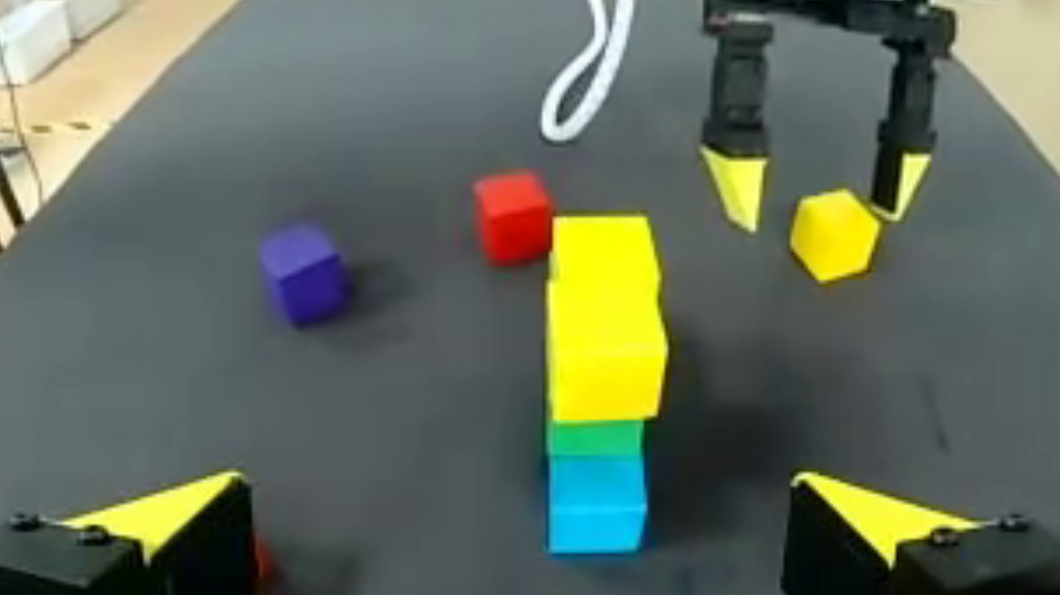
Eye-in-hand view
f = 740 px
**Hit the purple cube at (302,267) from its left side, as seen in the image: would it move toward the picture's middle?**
yes

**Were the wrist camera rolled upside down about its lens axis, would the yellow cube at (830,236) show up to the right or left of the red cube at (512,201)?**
left

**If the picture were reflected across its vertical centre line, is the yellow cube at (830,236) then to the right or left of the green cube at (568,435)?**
left

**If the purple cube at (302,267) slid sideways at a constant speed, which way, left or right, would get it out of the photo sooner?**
left

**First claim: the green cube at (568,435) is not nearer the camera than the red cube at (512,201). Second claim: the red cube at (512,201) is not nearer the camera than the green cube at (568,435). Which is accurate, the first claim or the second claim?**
the second claim

